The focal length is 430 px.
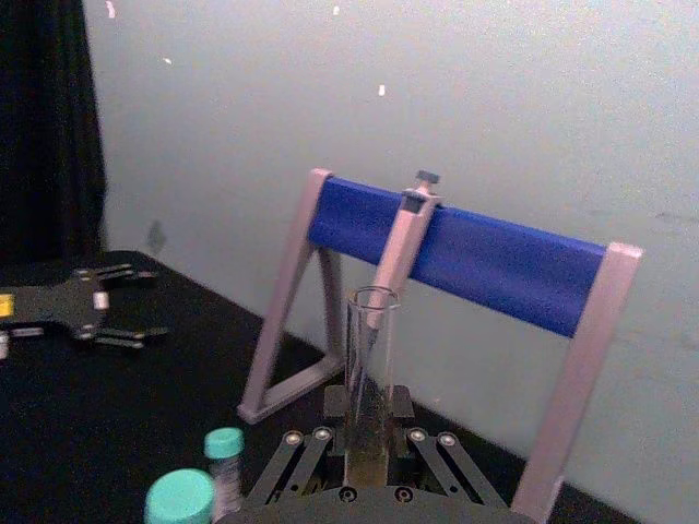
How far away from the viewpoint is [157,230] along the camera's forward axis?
2.804 ft

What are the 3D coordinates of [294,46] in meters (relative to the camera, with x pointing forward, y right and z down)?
(0.559, -0.069, -0.282)

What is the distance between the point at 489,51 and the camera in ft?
1.362

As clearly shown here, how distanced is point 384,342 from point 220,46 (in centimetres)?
65.0

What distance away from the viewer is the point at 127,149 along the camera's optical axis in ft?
2.822

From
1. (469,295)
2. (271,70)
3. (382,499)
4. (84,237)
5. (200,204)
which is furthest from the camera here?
(84,237)

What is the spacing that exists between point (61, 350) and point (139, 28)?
0.568 m

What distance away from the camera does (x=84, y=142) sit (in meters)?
0.891

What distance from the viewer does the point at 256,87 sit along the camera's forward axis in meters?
0.616

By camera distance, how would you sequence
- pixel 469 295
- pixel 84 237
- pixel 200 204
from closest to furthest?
pixel 469 295 < pixel 200 204 < pixel 84 237

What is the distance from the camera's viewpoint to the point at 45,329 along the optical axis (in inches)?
14.53

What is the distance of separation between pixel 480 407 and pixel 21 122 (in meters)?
0.984

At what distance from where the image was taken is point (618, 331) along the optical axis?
1.296 feet

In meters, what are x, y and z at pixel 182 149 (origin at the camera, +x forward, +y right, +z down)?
(0.751, -0.288, -0.199)

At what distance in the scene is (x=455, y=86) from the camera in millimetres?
442

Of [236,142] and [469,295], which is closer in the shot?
[469,295]

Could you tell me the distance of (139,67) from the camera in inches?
30.64

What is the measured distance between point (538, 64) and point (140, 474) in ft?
1.711

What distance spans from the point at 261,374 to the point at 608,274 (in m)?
0.341

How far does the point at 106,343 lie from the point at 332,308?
0.250m

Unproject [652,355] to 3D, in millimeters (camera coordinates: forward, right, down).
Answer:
(383, 274, 84)

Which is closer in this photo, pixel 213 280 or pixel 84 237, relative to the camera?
pixel 213 280

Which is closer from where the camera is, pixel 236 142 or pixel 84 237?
pixel 236 142
